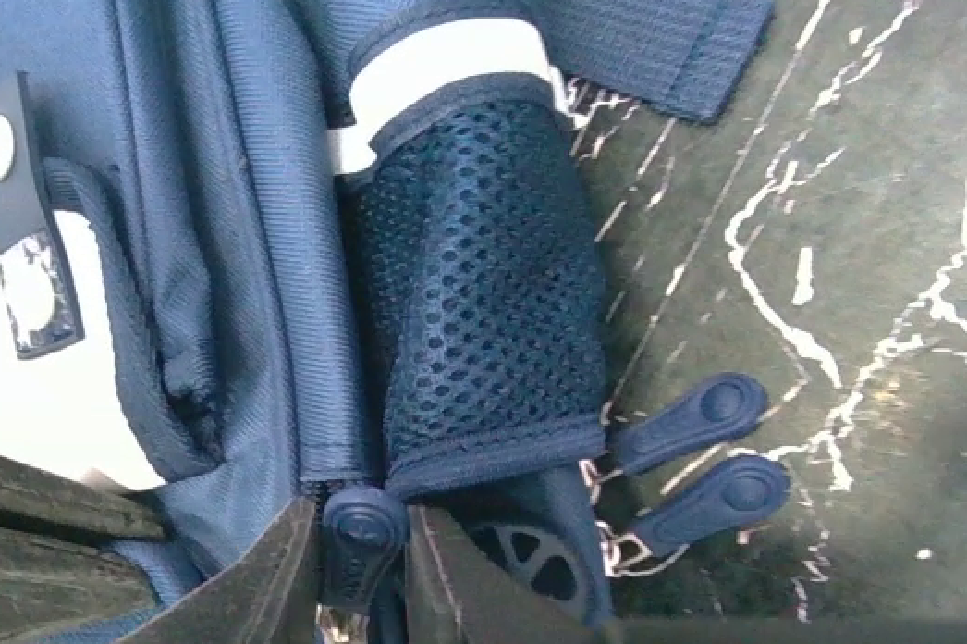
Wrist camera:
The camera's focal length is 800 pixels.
forward distance from the jaw tips along the gripper's axis to the blue fabric located at (657, 36) = 8.8 cm
left or right from the fingertips to the blue fabric located at (657, 36) = Right
fingertips to the bag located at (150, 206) = 6.7 cm
